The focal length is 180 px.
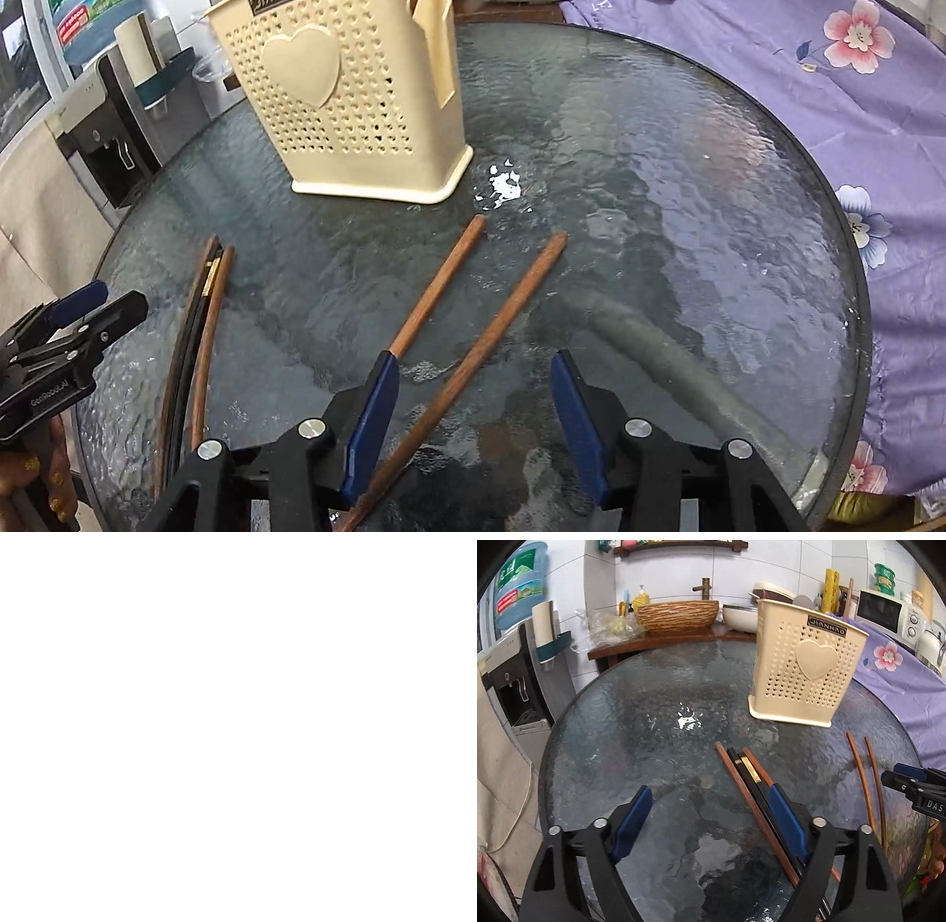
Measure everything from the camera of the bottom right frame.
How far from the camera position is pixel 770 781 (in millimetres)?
164

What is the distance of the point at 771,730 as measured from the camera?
0.753 ft

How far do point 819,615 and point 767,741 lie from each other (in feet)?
0.54

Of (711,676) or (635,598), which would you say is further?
(635,598)

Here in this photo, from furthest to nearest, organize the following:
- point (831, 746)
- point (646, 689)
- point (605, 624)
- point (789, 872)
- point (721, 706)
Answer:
point (605, 624) > point (646, 689) > point (721, 706) > point (831, 746) > point (789, 872)

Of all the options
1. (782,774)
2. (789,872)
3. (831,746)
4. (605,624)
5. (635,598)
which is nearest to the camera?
(789,872)

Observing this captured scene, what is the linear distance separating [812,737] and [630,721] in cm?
25.6

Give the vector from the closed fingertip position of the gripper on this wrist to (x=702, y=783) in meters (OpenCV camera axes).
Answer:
(-0.008, 0.010, 0.041)

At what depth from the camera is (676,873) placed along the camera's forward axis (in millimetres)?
108

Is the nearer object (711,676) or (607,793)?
(607,793)

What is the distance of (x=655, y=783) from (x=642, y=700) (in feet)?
0.54

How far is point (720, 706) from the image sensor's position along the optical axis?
267 mm

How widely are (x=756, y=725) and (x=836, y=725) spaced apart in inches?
5.70

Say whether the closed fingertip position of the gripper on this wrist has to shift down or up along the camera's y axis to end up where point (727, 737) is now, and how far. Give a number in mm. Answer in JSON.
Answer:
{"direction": "up", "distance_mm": 36}

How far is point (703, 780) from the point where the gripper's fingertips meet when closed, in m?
0.04

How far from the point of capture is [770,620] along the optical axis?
0.498 feet

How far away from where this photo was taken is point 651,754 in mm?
196

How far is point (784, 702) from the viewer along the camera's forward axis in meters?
0.22

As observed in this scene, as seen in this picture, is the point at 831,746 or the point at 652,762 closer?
the point at 652,762

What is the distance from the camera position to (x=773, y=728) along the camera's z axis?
0.767ft

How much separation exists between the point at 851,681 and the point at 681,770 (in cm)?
55.4

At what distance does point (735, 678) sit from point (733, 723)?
0.471ft

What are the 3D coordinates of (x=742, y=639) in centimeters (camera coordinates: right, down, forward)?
(13.0, -39.9, 65.0)

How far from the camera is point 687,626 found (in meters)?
0.64

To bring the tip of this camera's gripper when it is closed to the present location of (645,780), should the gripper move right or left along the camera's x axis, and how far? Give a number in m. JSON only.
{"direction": "left", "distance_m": 0.066}

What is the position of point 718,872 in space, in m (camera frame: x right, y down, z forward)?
(0.006, 0.103, 0.110)

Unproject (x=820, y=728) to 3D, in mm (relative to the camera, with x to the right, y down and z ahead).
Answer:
(167, -15, 237)
